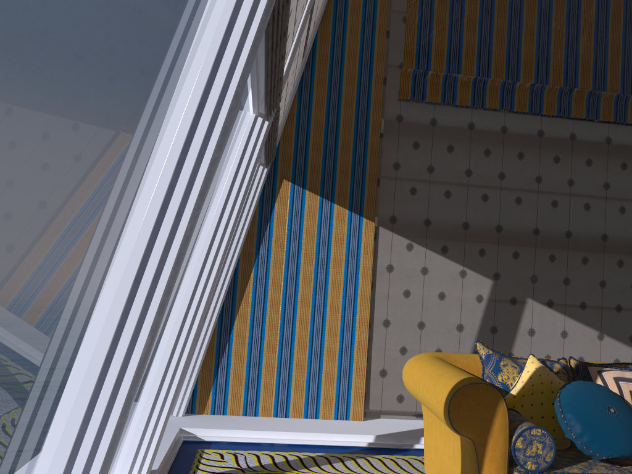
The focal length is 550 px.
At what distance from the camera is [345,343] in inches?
183

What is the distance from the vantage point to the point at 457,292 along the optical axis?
4821mm

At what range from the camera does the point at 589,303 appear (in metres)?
4.96

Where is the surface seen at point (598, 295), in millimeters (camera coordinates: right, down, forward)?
(2463, 482, 4972)

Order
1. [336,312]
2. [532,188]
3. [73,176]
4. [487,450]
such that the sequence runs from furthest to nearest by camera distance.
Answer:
1. [73,176]
2. [532,188]
3. [336,312]
4. [487,450]

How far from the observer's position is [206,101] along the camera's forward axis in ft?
5.26

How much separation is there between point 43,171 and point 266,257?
64.1ft

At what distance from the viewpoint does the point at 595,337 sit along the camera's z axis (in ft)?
16.2

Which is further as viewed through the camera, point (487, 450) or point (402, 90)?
point (402, 90)

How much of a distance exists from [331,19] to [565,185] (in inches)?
102

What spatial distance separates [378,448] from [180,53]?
21.2 metres

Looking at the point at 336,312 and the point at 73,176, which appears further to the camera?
the point at 73,176

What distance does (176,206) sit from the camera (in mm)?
1578

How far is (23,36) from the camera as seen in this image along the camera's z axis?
2103cm

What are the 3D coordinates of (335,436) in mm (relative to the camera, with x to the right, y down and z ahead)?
(59, 1485, 4194)

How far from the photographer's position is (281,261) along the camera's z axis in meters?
4.63

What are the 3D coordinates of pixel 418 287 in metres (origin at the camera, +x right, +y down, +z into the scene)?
(0.79, 0.39, 4.78)

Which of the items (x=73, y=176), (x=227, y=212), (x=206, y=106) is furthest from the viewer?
(x=73, y=176)

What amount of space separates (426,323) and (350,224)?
3.57 ft

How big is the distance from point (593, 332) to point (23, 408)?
2009cm

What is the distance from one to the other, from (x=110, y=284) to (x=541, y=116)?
4.39 meters

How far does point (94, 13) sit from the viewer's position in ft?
72.6

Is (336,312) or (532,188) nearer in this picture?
(336,312)
